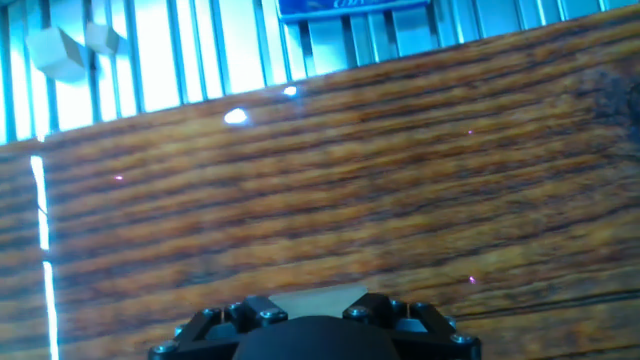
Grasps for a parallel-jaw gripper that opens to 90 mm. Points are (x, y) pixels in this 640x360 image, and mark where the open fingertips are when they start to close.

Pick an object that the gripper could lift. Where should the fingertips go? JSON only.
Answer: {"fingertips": [[25, 69], [95, 39]]}

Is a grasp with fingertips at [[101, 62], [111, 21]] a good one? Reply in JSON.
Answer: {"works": true}

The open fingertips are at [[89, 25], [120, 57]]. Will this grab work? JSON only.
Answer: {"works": true}

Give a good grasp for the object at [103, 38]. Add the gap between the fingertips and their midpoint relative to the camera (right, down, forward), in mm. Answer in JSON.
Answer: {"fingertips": [[103, 20], [110, 61]], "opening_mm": 41, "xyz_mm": [-200, -125, 420]}

